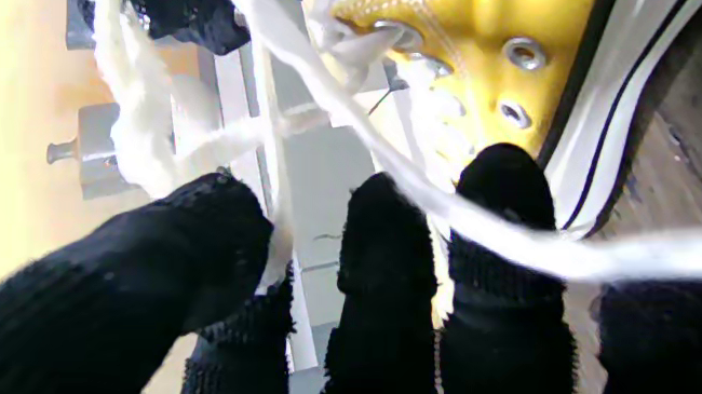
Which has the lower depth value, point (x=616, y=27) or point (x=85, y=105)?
Point (x=616, y=27).
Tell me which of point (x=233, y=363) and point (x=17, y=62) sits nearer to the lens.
Point (x=233, y=363).
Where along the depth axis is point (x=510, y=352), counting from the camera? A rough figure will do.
Roughly 9 centimeters.
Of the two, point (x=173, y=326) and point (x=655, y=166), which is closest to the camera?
Point (x=173, y=326).
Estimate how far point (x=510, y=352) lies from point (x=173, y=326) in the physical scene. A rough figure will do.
Roughly 5 centimeters.
